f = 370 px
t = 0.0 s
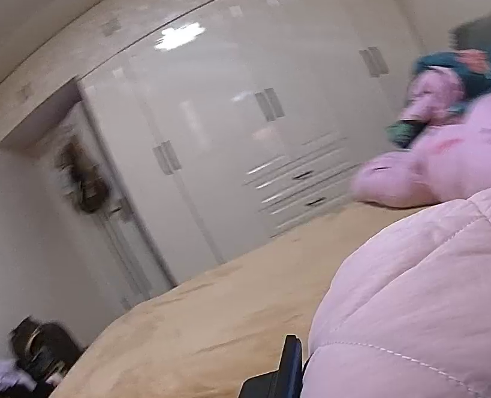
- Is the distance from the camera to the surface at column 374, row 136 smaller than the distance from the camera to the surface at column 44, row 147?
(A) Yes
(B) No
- A
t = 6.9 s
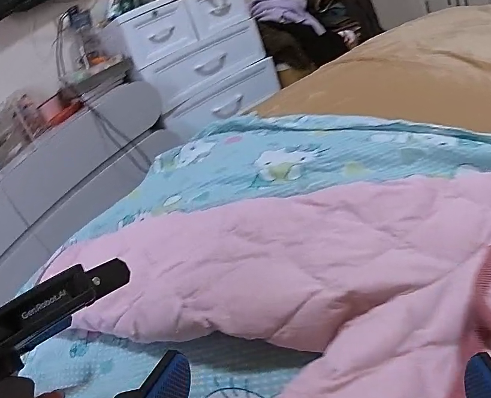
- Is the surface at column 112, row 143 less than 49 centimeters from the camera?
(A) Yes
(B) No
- B
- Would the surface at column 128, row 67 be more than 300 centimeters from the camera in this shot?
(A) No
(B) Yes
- A
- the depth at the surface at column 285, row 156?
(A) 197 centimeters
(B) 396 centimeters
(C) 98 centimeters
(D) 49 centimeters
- D
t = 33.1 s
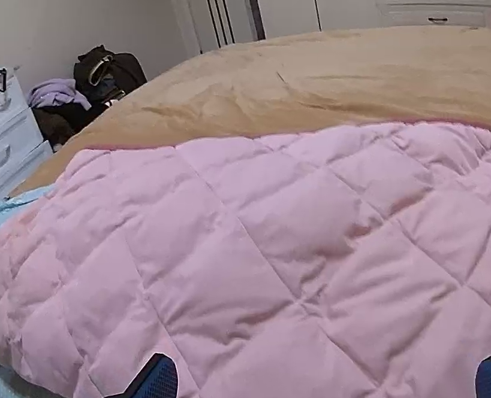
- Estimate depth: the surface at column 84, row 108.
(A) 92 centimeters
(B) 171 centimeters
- B
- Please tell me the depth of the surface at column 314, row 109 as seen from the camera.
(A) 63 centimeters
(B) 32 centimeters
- A
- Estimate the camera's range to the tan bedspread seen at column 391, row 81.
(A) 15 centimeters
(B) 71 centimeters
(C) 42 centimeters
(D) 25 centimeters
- B
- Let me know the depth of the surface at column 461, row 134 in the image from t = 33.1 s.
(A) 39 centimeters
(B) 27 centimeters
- B
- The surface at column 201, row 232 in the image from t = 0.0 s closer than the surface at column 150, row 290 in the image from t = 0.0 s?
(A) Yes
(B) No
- A
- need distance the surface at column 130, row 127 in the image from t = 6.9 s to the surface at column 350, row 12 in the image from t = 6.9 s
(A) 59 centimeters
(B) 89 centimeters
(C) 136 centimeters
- C
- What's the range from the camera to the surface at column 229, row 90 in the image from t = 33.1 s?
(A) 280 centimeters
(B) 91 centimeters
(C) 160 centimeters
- B
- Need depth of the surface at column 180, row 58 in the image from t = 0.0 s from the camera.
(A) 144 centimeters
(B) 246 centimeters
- B
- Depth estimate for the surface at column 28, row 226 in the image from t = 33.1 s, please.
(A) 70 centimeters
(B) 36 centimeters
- B
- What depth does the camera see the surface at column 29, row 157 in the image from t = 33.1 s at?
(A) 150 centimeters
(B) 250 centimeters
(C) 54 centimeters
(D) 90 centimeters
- A
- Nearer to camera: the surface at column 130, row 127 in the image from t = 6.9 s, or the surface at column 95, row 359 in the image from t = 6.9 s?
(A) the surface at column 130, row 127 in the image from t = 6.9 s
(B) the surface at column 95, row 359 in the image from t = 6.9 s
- B
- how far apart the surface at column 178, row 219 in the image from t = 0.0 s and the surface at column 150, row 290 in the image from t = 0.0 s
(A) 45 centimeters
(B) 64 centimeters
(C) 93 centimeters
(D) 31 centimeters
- C
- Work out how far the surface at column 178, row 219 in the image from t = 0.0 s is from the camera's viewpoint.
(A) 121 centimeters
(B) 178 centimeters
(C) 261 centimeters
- C
